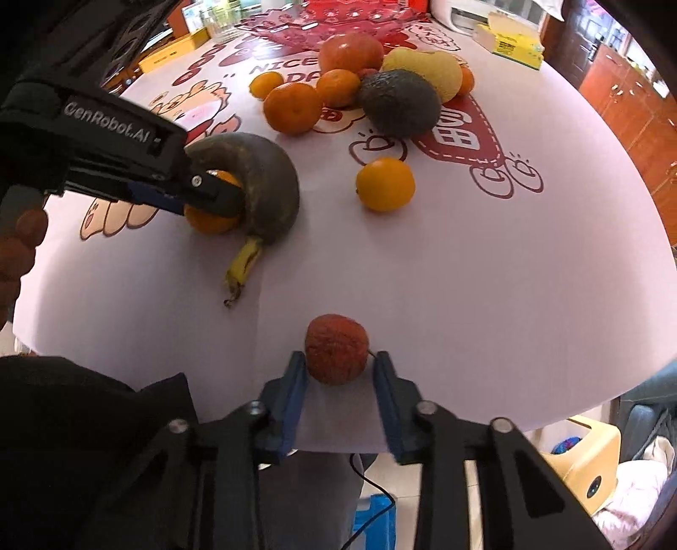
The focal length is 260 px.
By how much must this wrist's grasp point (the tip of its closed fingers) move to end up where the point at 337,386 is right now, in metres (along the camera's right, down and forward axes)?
(-0.002, 0.012, -0.002)

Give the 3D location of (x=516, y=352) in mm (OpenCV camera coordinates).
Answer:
(107, 36, 126)

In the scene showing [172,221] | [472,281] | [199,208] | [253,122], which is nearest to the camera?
[199,208]

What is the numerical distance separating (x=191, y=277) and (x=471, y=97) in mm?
332

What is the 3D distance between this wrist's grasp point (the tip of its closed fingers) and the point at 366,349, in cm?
2.3

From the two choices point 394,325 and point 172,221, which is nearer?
point 394,325

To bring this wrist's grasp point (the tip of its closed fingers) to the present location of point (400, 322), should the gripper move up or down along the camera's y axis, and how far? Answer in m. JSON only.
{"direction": "up", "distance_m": 0.020}

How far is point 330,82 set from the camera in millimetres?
167

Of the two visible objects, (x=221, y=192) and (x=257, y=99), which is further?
(x=257, y=99)

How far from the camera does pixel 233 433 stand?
6.5 centimetres

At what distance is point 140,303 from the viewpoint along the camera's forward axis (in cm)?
14.6

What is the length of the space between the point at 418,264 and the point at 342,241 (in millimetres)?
47

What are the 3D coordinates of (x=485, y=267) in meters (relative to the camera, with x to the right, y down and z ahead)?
(0.091, -0.015, 0.143)

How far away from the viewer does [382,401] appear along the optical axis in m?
0.098

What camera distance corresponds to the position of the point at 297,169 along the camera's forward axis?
171 mm

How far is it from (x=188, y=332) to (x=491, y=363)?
18.1cm

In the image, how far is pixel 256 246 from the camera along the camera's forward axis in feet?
0.448

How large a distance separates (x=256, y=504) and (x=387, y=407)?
0.059m

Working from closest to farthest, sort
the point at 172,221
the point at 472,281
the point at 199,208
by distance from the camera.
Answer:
the point at 199,208 → the point at 472,281 → the point at 172,221

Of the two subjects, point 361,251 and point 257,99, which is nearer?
point 361,251

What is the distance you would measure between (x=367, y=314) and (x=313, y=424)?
6.5 cm

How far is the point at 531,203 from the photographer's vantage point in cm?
15.7

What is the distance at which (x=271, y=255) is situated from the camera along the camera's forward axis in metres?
0.151

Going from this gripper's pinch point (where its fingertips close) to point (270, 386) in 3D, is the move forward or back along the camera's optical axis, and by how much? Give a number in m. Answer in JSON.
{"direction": "back", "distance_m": 0.034}

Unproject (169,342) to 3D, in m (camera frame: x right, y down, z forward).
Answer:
(-0.108, 0.033, 0.137)

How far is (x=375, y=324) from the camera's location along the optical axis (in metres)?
0.136

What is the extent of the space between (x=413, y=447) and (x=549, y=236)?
185 millimetres
